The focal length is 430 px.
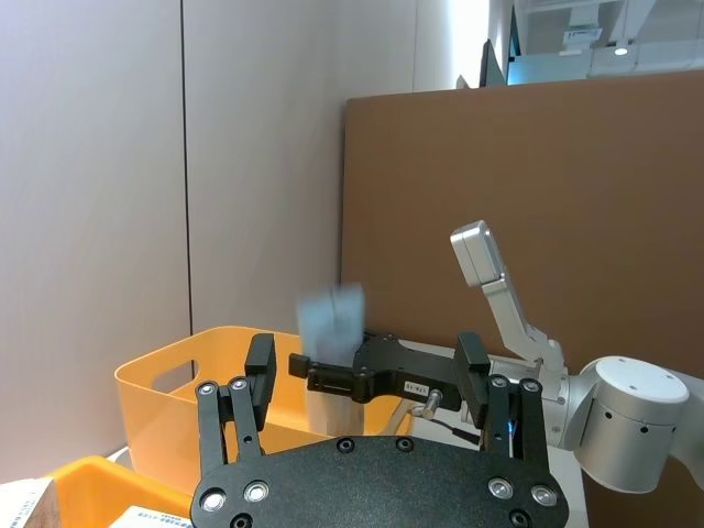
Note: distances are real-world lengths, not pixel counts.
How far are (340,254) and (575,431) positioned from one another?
0.723 meters

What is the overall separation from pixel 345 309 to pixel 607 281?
23.58 inches

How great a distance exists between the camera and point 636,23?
113.76 inches

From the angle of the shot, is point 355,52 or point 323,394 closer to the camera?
point 323,394

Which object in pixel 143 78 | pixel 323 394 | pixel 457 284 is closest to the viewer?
pixel 323 394

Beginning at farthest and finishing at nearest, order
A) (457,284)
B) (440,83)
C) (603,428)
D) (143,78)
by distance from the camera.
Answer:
(440,83)
(457,284)
(143,78)
(603,428)

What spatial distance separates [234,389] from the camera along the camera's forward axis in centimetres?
15.6

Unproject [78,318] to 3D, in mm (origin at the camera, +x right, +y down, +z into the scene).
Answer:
(-286, 55, 451)

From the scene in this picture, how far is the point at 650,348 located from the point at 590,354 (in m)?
0.096

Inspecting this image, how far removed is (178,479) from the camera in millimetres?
426

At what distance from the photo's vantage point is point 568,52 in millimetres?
3070

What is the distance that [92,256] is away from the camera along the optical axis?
1.501ft

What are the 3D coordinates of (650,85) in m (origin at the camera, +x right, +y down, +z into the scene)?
(0.490, -0.296, 0.701)

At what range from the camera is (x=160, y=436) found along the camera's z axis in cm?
42.2

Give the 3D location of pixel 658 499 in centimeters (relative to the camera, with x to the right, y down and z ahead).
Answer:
(53.0, 40.3, 73.9)

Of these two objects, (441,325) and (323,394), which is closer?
(323,394)

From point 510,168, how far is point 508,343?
1.873 ft

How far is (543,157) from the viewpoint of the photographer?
0.785 metres

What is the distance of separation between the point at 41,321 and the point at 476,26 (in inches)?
86.31

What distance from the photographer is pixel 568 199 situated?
2.550ft

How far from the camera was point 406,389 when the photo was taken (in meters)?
0.361

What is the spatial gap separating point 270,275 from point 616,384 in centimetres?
56.8
